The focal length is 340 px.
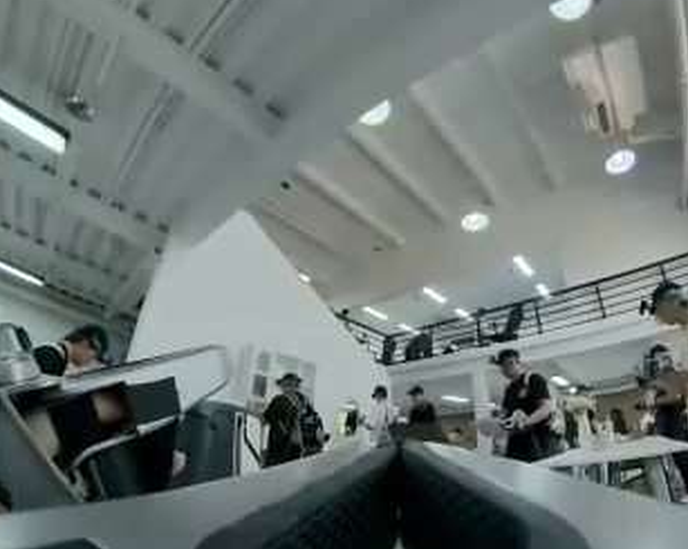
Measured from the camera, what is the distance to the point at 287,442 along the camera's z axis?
9.135 ft

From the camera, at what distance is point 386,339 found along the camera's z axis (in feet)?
27.01

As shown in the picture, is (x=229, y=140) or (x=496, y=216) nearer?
(x=229, y=140)

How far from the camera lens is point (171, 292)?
2766 millimetres

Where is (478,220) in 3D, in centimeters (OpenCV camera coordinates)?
(244.8, -100.9, 583.2)

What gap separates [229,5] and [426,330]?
23.522ft

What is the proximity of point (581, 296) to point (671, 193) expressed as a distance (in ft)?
8.66

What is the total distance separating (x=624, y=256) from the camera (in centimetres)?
467.2

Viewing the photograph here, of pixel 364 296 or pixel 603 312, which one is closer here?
pixel 603 312

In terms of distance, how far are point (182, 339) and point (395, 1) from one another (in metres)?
2.96

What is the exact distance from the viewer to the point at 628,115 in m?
3.57

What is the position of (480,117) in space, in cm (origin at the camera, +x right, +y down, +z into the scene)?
(220.9, -266.1, 504.4)

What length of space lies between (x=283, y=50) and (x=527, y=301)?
5.98 m

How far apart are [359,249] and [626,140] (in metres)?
6.39

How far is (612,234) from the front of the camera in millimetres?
4895

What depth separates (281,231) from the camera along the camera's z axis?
26.357 feet

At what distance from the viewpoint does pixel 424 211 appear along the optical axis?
7.34m

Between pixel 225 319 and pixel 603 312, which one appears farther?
pixel 603 312

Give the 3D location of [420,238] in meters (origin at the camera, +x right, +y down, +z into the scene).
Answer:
(1.814, -0.873, 7.938)

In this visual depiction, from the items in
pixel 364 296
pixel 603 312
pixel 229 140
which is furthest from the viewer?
pixel 364 296

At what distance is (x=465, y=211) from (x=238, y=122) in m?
6.35

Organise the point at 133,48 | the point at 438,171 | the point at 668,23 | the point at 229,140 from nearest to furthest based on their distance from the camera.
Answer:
the point at 133,48 → the point at 229,140 → the point at 668,23 → the point at 438,171

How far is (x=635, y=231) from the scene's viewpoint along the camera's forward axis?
4.62 metres
